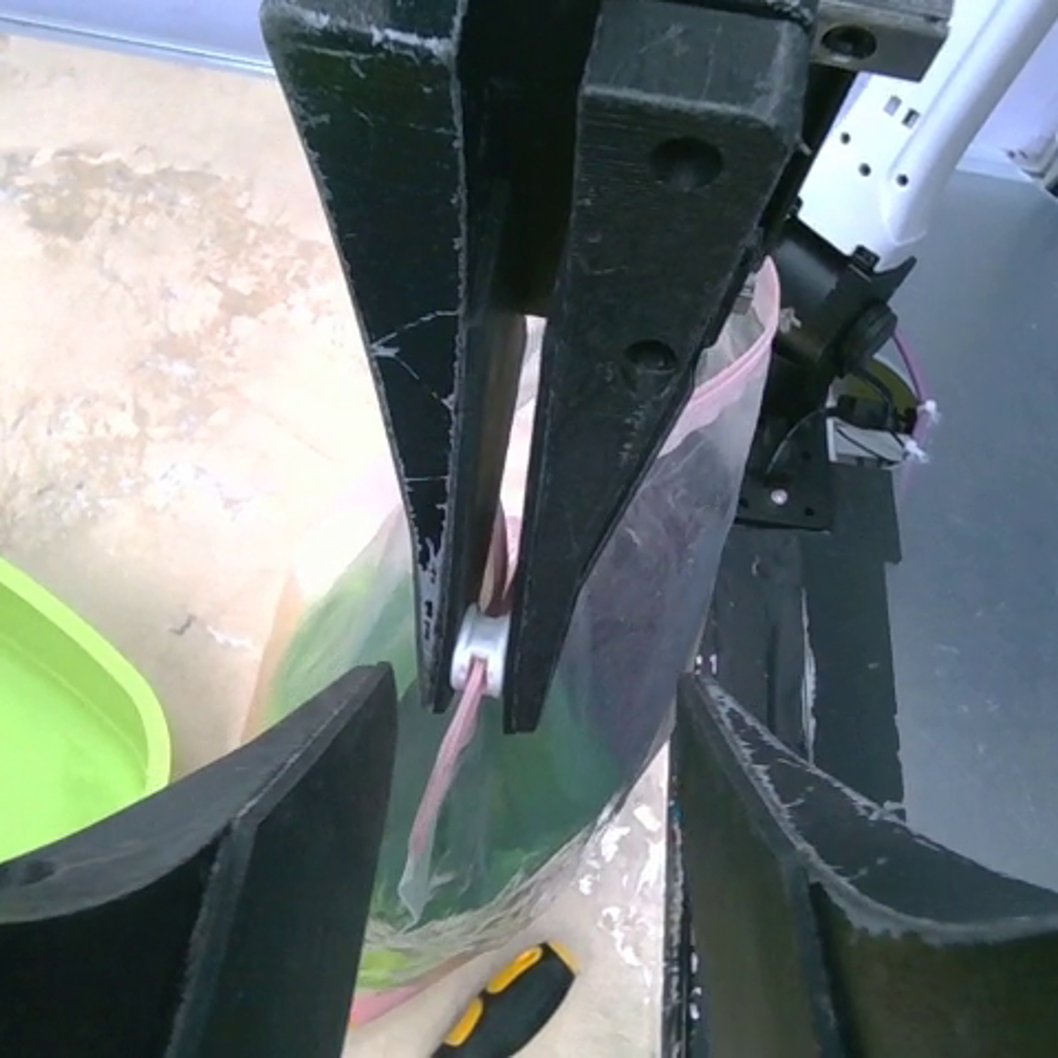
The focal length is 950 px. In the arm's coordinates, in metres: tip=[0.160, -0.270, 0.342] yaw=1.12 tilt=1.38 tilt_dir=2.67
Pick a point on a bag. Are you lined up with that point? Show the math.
Bag: at (468, 843)
Where the gripper would land if lowered vertically: (524, 737)
Offset right in the picture: about -0.008 m
Offset up in the picture: about -0.015 m
Picture right, in the arm's axes = (cos(yaw), sin(yaw)) = (cos(1.12), sin(1.12)) = (0.436, 0.900)
Picture up, in the arm's axes = (-sin(yaw), cos(yaw)) = (-0.900, 0.436)
Move = offset right * picture right + offset up * picture up = -0.008 * (0.436, 0.900) + (-0.015) * (-0.900, 0.436) = (0.010, -0.014) m
Goal = tip + move = (0.160, -0.270) + (0.010, -0.014) = (0.170, -0.284) m
Length of the move = sqrt(0.010^2 + (-0.014)^2) = 0.017 m
Lined up (within 0.02 m)? 0.017 < 0.02, so yes
